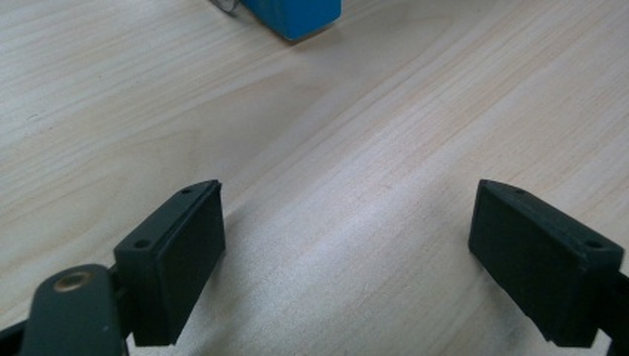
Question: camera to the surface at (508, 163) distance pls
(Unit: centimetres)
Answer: 11.9cm.

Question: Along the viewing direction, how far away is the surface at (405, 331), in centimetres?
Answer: 9.2cm.

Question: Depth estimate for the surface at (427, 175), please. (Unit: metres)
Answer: 0.117m.

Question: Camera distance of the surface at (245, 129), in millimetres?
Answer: 126mm.

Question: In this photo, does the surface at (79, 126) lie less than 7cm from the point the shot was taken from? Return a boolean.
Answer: False

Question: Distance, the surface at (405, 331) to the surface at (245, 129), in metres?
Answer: 0.089m.

